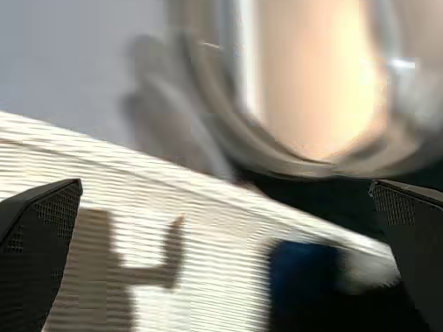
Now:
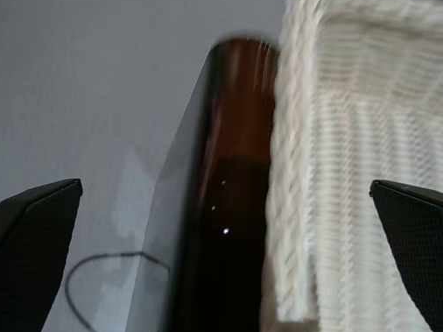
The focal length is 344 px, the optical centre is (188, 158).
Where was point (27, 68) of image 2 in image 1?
out of view
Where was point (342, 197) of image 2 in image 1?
out of view
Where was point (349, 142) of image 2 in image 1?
out of view
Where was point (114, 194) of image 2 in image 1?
out of view
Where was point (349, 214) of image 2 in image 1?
out of view
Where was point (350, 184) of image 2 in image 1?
out of view
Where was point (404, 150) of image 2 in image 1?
hidden
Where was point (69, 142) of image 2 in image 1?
out of view
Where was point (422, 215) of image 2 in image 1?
on the gripper
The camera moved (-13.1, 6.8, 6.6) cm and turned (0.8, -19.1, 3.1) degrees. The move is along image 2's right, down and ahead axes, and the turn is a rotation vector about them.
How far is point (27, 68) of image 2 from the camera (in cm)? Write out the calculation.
Match in image 1: out of view, so can't triangulate
Estimated depth ≈ 59.7 cm
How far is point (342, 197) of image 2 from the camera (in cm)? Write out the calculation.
Match in image 1: out of view, so can't triangulate
Estimated depth ≈ 17.4 cm
